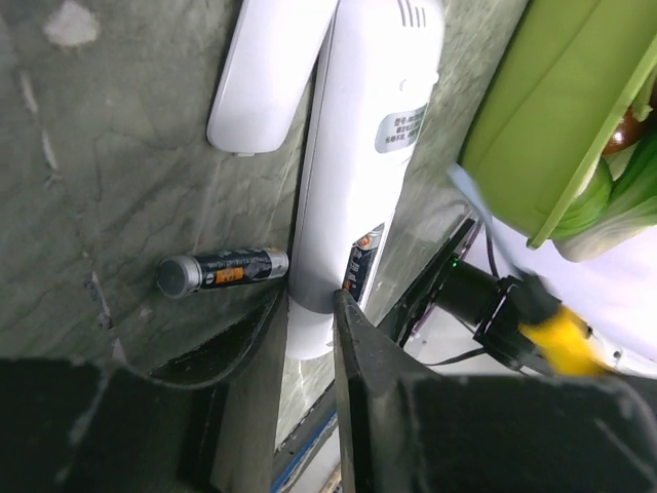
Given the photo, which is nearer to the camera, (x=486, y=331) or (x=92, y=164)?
(x=92, y=164)

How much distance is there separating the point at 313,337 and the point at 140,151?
0.108 meters

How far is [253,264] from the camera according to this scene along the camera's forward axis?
109 millimetres

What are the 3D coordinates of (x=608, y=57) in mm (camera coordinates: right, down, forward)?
(160, -109, 226)

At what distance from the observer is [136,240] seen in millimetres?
83

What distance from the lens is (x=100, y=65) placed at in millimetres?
61

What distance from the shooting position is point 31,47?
0.173 ft

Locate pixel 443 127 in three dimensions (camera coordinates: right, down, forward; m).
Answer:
(0.068, -0.070, 0.233)

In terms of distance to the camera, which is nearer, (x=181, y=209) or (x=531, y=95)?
(x=181, y=209)

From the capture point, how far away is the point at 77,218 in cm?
6.9

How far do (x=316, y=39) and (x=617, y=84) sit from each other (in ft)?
0.702

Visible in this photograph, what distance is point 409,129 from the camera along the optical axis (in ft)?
0.385

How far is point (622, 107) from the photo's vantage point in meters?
0.221

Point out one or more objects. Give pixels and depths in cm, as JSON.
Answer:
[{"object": "cover plate", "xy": [269, 71], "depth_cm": 8.6}, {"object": "batteries", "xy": [221, 272], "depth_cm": 9.8}]

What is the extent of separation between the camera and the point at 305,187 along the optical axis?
0.125 metres

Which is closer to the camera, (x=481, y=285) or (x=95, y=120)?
(x=95, y=120)

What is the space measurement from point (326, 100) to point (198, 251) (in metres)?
0.051

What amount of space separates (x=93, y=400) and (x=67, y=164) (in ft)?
0.142
